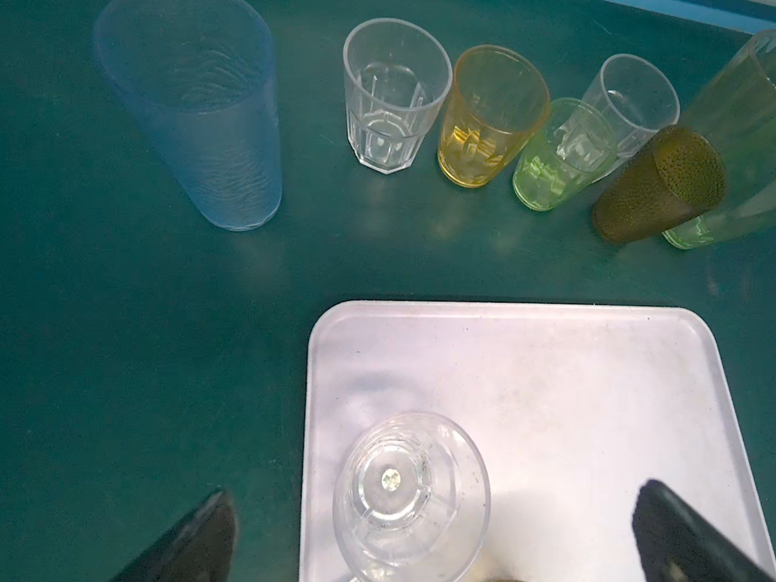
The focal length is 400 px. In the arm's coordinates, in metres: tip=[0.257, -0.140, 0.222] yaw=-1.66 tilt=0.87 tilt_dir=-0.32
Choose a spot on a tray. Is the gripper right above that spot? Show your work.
Tray: at (589, 400)
Going straight down, the gripper lands at: (355, 464)
Error right in the image ≈ 0.196 m
Error up in the image ≈ 0.043 m
Image right, in the arm's axes = (cos(yaw), sin(yaw)) = (cos(-1.66), sin(-1.66)) = (-0.089, -0.996)
Image up, in the arm's axes = (-sin(yaw), cos(yaw)) = (0.996, -0.089)
Move = error right · image right + error up · image up = 0.196 · (-0.089, -0.996) + 0.043 · (0.996, -0.089) = (0.025, -0.199) m
Goal = tip + move = (0.257, -0.140) + (0.025, -0.199) = (0.282, -0.339) m
Distance to move = √(0.025² + (-0.199)²) = 0.201 m
Lined up (within 0.02 m)? 0.201 ≥ 0.02, so no
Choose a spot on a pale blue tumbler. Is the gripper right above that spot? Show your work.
Pale blue tumbler: at (184, 43)
Going straight down, the gripper lands at: (355, 464)
Error right in the image ≈ -0.121 m
Error up in the image ≈ 0.213 m
Image right, in the arm's axes = (cos(yaw), sin(yaw)) = (cos(-1.66), sin(-1.66)) = (-0.089, -0.996)
Image up, in the arm's axes = (-sin(yaw), cos(yaw)) = (0.996, -0.089)
Move = error right · image right + error up · image up = -0.121 · (-0.089, -0.996) + 0.213 · (0.996, -0.089) = (0.223, 0.102) m
Goal = tip + move = (0.257, -0.140) + (0.223, 0.102) = (0.480, -0.038) m
Distance to move = √(0.223² + 0.102²) = 0.245 m
Lined up (within 0.02 m)? 0.245 ≥ 0.02, so no
